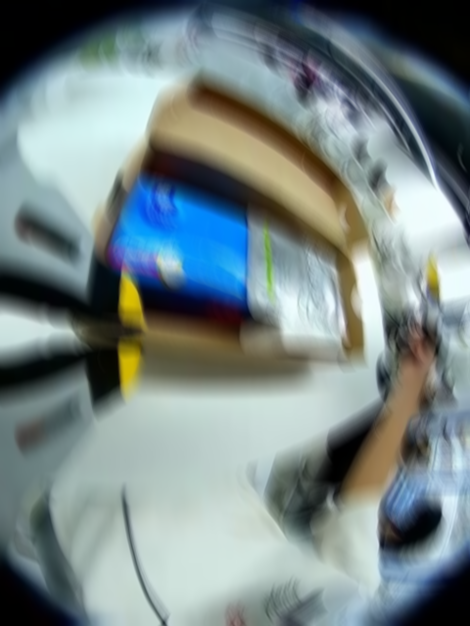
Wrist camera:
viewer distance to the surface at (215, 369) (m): 0.211
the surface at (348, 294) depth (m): 0.250
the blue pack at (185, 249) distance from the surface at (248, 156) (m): 0.134
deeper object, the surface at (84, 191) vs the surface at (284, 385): surface at (284, 385)
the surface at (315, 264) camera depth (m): 0.229
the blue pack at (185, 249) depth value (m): 0.143
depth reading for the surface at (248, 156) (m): 0.161
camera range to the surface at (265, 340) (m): 0.193
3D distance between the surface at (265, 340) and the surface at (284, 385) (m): 0.102
